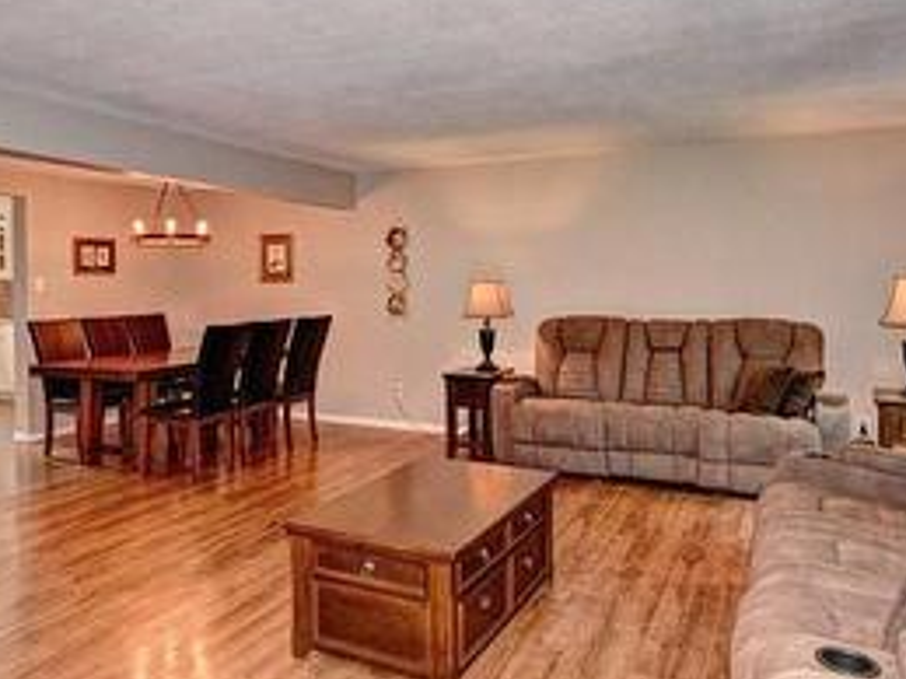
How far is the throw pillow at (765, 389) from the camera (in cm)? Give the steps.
Endpoints: (735, 397), (788, 397)
Physical size ≈ 30.6 cm
Size in the image = 788 − 735 = 53 px
Focal length ≈ 800 px
Depth = focal length × physical size / size in the image = 800 × 30.6 / 53 = 461.9 cm
